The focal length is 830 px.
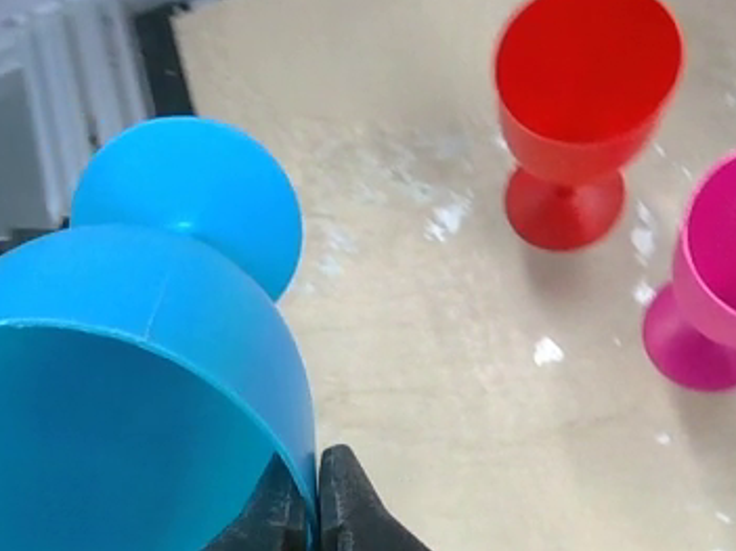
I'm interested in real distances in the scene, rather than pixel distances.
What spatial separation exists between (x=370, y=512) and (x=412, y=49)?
532 millimetres

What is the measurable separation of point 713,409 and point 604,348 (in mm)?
72

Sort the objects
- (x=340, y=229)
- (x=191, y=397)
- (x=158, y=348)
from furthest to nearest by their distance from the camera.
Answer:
(x=340, y=229) → (x=191, y=397) → (x=158, y=348)

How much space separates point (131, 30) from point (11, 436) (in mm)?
562

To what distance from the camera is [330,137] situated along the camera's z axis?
0.594 meters

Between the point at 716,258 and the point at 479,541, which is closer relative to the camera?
the point at 716,258

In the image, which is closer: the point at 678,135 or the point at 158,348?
the point at 158,348

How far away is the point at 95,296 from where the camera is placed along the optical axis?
0.112 metres

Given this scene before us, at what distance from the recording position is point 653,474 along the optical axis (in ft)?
1.595

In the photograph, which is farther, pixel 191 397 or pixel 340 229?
pixel 340 229

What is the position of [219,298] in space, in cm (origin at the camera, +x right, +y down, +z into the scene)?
(-2.4, 0.4, 13.0)

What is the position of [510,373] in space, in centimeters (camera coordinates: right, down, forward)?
(8.9, 6.3, 52.0)

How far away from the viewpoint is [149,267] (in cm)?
12.7

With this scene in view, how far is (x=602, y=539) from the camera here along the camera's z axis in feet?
1.575

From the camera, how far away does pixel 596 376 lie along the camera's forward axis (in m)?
0.510

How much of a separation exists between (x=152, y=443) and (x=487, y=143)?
0.432 m

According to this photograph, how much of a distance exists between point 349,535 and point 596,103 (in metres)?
0.396

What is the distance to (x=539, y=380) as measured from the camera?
0.515 metres

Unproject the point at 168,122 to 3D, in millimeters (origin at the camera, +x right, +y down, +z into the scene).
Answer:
(-62, -47, 258)

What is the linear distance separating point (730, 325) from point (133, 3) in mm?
524

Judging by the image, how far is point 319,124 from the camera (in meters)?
0.599

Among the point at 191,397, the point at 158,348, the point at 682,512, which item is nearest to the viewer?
the point at 158,348

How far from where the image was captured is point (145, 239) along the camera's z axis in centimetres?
13.8
